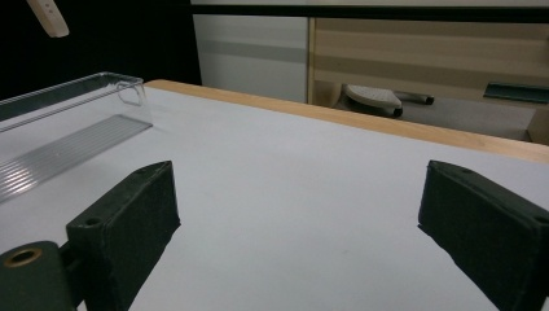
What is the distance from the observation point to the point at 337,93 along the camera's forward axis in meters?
2.043

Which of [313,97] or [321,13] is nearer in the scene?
[321,13]

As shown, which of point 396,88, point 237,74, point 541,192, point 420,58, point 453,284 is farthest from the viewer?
point 237,74

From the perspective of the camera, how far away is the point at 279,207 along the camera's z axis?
27.9 centimetres

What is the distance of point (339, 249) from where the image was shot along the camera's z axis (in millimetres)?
235

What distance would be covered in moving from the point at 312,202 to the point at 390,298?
110mm

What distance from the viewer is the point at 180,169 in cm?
33.9

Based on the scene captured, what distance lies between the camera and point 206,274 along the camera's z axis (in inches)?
8.65

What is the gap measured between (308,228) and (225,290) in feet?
0.292

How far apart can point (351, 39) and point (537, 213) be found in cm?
145.0

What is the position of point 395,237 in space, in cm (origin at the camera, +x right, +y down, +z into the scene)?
(10.5, 7.1, 24.2)

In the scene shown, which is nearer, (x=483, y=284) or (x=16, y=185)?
(x=483, y=284)

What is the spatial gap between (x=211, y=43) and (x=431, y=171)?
1.827 m

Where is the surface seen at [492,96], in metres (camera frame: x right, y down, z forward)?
(0.941, -0.253, 1.201)

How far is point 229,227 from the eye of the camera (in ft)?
0.849

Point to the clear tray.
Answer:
(57, 130)

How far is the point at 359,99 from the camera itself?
1932 millimetres

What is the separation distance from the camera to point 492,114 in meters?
1.810
